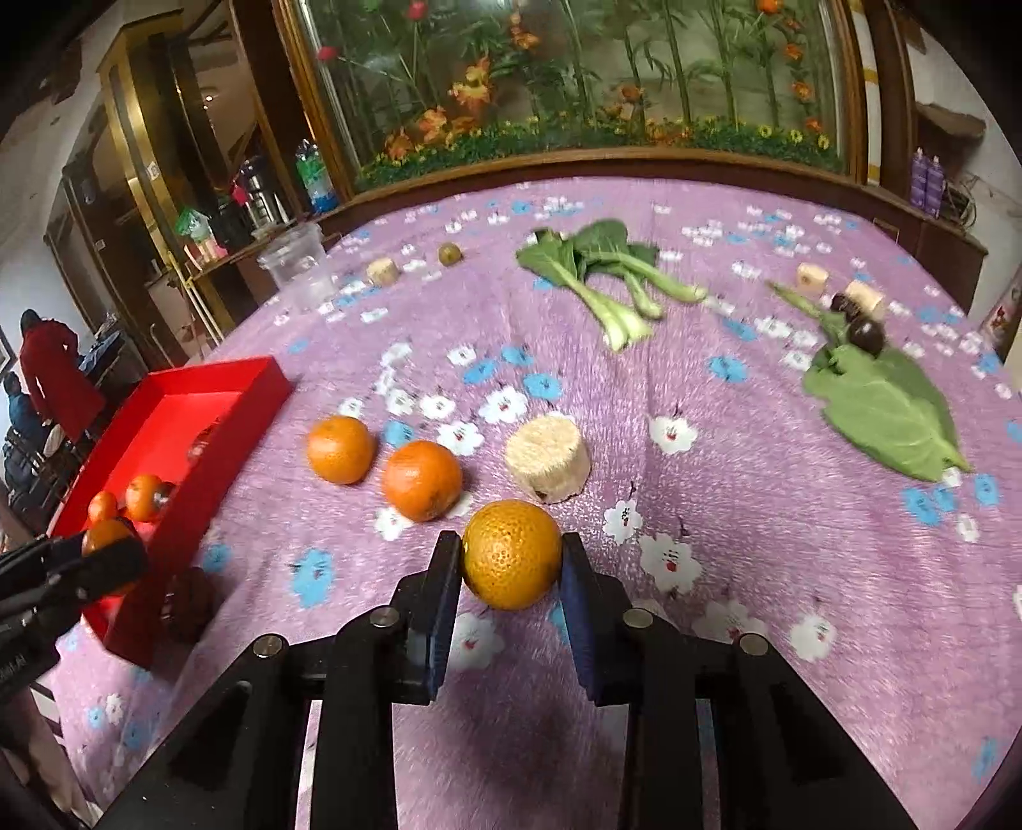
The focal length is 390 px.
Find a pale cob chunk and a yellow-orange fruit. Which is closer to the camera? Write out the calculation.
Pale cob chunk: pixel (548, 456), depth ≈ 14.7 cm
Yellow-orange fruit: pixel (511, 562), depth ≈ 10.3 cm
Comparison: 10.3 < 14.7
Closer: yellow-orange fruit
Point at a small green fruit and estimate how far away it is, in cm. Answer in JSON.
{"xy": [449, 253], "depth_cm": 35.3}
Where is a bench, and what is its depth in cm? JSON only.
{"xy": [734, 574], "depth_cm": 12.1}
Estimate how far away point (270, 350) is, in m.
0.335
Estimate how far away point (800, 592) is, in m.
0.107
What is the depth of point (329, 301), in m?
0.376
